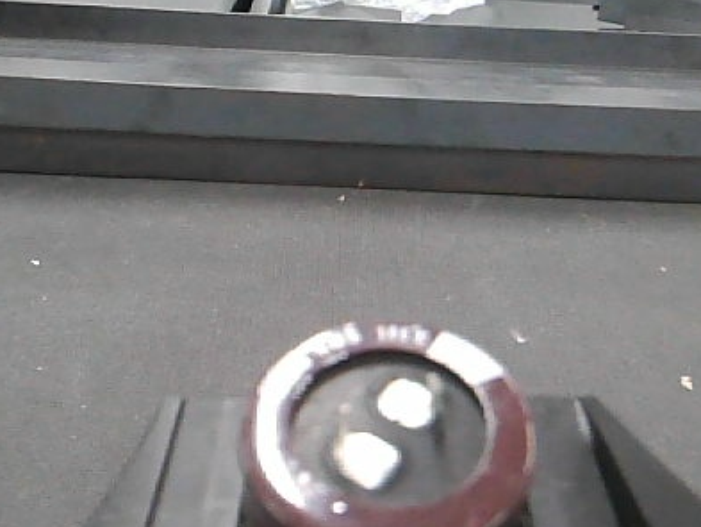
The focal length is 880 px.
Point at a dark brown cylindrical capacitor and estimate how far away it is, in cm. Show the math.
Pixel: (387, 433)
Edge pixels: (248, 501), (523, 501)
Size in the image = 523 - 248 = 275 px
Real size: about 2.7 cm
Distance from the camera = focal length * real size / size in the image = 880 * 2.7 / 275 = 8.6 cm
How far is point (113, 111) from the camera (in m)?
0.663
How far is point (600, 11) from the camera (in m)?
1.247
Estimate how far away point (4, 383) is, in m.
0.480
